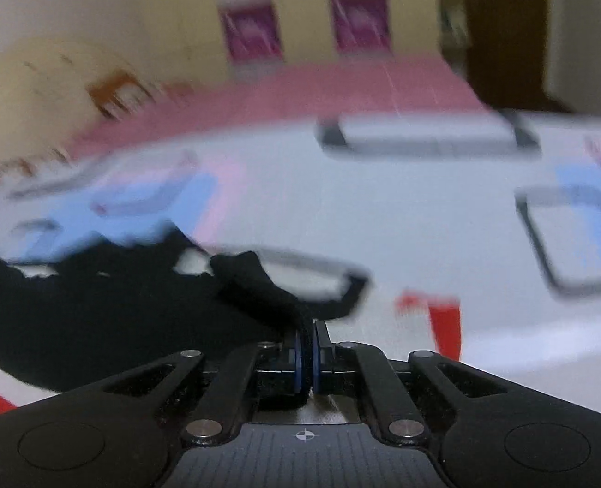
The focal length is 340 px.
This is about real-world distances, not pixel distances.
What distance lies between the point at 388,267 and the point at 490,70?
302.8 centimetres

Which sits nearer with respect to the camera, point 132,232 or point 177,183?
point 132,232

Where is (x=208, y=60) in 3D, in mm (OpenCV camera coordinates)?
(-674, -1338, 2187)

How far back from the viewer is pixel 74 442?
0.045 meters

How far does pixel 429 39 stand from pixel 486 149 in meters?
2.217

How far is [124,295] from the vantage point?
0.213 m

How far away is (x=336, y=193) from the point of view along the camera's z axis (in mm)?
277

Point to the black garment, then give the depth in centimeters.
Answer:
[98, 319], 19.8 centimeters

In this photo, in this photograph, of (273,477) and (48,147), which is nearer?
(273,477)

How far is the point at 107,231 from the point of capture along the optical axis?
0.965 feet

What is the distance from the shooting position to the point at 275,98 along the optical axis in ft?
4.302

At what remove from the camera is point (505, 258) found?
0.638ft

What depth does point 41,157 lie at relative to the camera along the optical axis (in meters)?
1.182

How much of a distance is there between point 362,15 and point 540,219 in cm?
227.6

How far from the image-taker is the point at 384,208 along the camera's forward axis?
0.252 metres

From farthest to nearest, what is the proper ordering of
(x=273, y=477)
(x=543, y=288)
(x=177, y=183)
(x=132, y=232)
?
(x=177, y=183), (x=132, y=232), (x=543, y=288), (x=273, y=477)

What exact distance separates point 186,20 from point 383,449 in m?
2.665

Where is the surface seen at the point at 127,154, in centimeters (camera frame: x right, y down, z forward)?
(-25.2, -13.1, 44.5)
